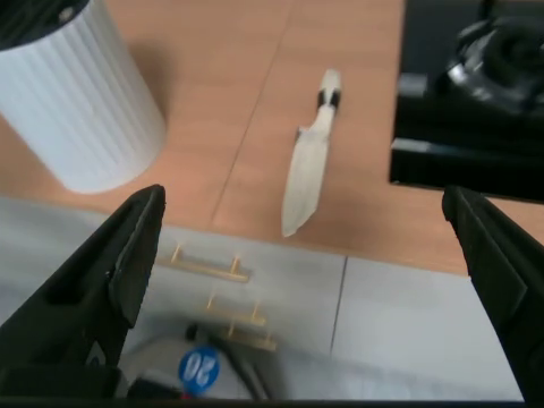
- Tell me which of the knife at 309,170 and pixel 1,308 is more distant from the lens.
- Pixel 1,308
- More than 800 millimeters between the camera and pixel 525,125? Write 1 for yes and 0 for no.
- 0
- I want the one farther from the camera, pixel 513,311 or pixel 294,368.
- Pixel 294,368
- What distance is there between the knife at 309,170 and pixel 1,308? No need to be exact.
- 1508 millimeters
